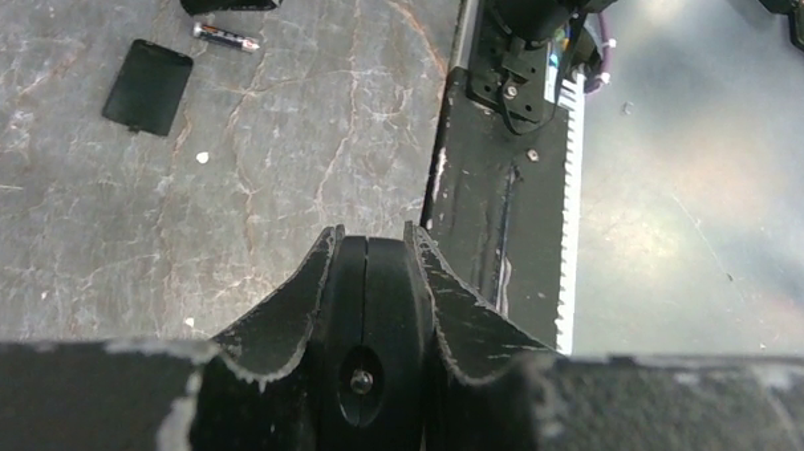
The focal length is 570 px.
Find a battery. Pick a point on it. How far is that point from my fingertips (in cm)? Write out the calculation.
Where the fingertips would meet: pixel (374, 240), depth ~ 14.9 cm
Battery: pixel (207, 32), depth ~ 37.5 cm
Forward = object depth - fingertip depth = 37.5 - 14.9 = 22.6 cm
Right of the fingertips ~ -11.3 cm
Down from the fingertips ~ -10.6 cm
Total distance = sqrt(forward**2 + right**2 + down**2) = sqrt(22.6**2 + (-11.3)**2 + (-10.6)**2) = 27.4 cm
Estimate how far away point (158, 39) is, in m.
0.367
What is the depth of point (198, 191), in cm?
34.1
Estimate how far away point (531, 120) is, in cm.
46.3
